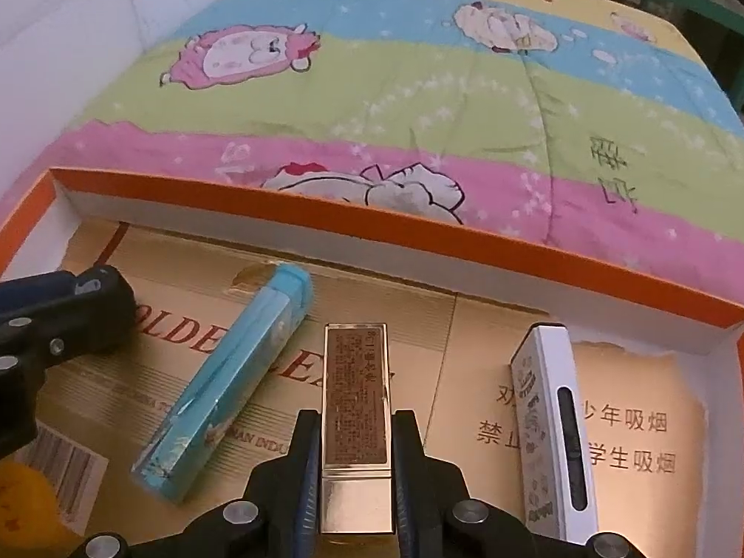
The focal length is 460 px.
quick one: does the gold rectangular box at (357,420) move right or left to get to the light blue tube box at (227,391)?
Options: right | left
left
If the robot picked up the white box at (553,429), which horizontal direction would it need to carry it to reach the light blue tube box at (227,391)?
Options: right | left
left
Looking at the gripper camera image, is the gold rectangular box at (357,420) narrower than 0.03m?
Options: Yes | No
Yes
